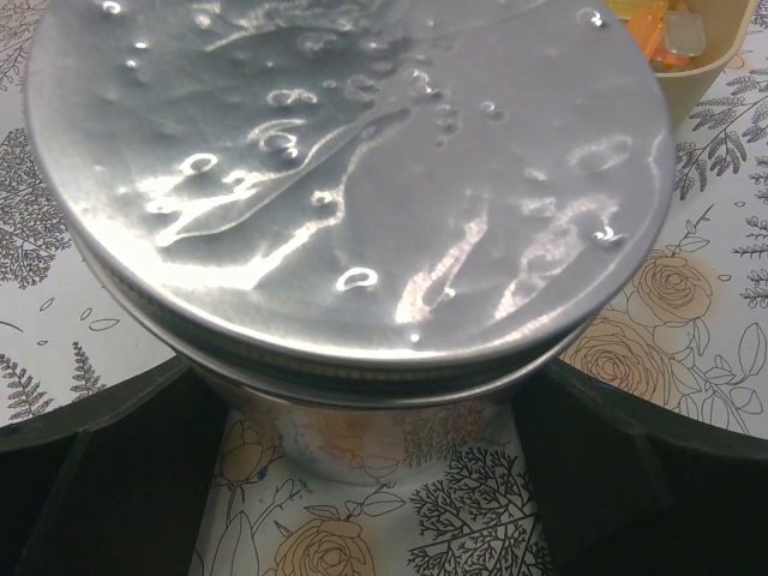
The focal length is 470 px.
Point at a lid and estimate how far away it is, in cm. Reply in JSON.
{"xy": [349, 180], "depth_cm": 6.6}
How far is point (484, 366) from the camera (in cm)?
6.1
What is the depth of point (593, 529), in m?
0.09
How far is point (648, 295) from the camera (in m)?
0.16
